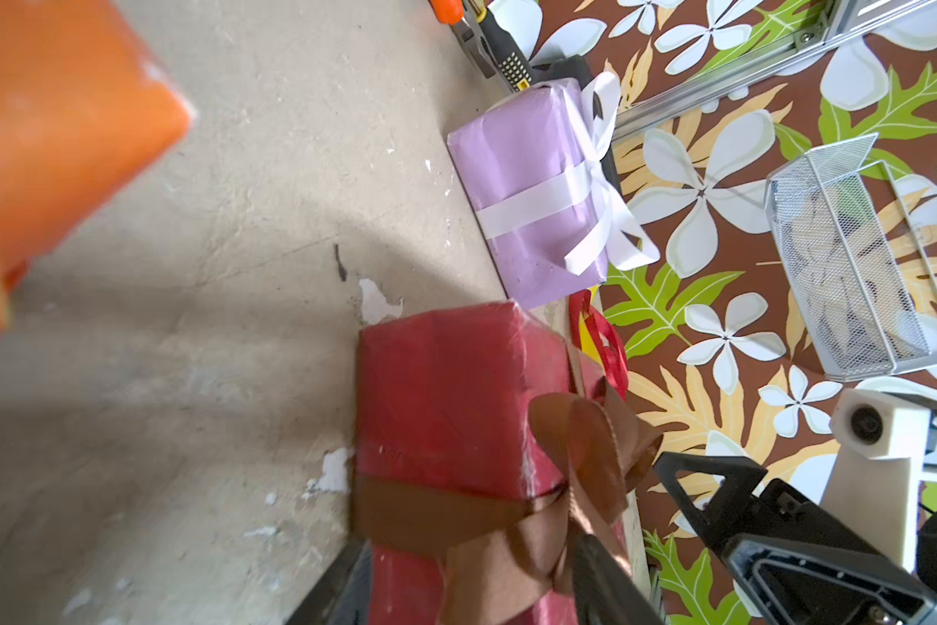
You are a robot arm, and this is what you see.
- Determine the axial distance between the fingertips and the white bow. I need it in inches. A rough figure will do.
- approximately 8in
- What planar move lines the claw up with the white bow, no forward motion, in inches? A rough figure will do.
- 2in right and 2in up
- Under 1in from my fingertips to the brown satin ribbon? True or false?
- true
